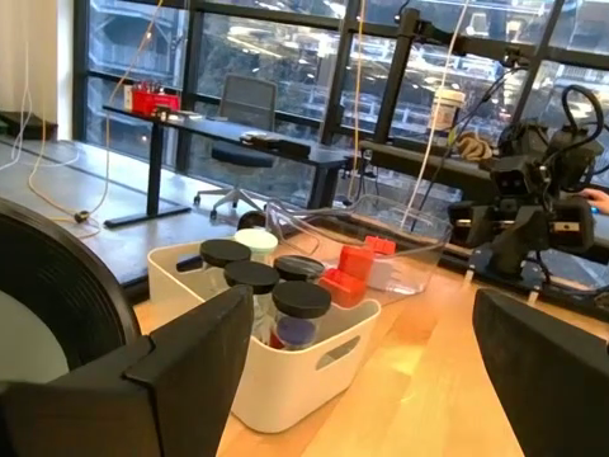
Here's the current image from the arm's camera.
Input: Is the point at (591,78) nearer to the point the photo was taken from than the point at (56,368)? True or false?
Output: False.
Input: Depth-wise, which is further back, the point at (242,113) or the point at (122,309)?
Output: The point at (242,113).
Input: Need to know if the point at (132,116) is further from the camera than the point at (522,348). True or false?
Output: True.
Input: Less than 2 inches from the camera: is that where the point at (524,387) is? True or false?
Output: False.
